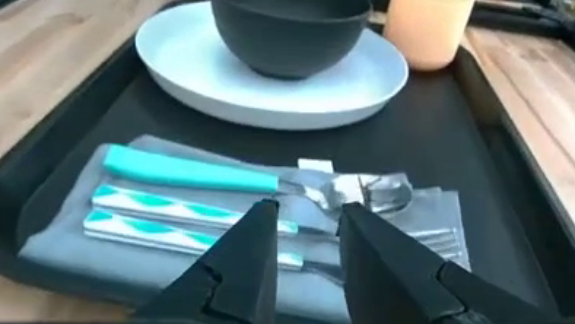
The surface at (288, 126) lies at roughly thirty-eight centimetres from the camera.
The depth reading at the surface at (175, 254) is twenty-six centimetres.
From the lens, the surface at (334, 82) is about forty-six centimetres away.
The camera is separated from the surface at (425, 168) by thirty-seven centimetres.
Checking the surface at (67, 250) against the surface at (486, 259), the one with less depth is the surface at (67, 250).
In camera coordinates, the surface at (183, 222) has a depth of twenty-eight centimetres.
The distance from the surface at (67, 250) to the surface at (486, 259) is twenty-five centimetres.
